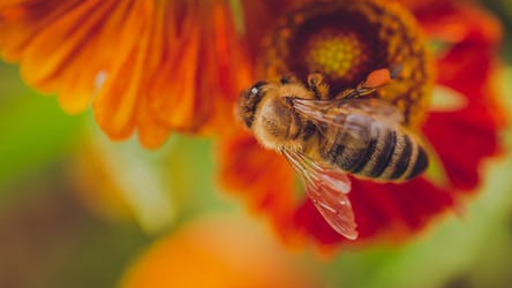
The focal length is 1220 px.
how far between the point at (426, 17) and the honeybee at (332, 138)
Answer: 0.8in
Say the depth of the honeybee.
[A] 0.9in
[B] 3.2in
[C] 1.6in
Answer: [B] 3.2in
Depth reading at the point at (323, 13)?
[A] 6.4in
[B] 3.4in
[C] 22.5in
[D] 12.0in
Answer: [B] 3.4in
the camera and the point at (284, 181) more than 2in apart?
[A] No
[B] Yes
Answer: [B] Yes
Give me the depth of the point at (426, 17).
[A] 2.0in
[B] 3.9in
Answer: [B] 3.9in
